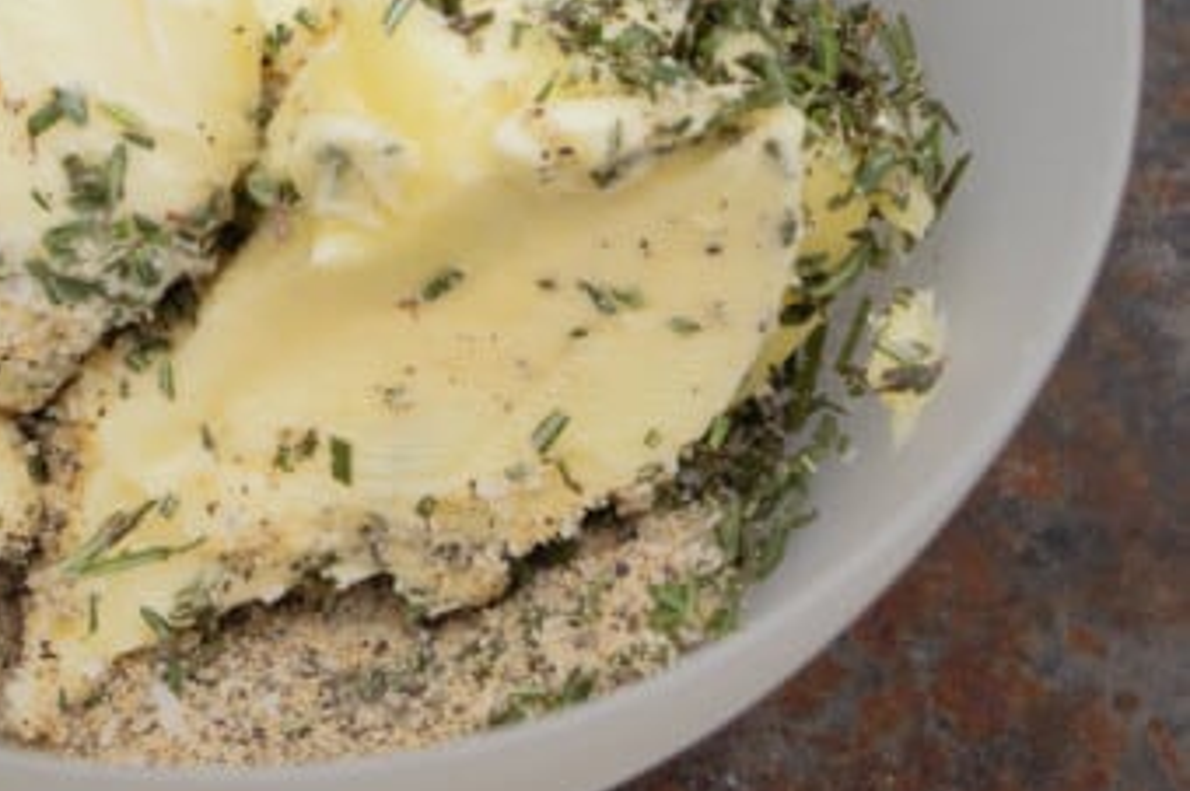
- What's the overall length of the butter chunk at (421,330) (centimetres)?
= 6.5
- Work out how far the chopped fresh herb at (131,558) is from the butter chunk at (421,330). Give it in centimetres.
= 2.6
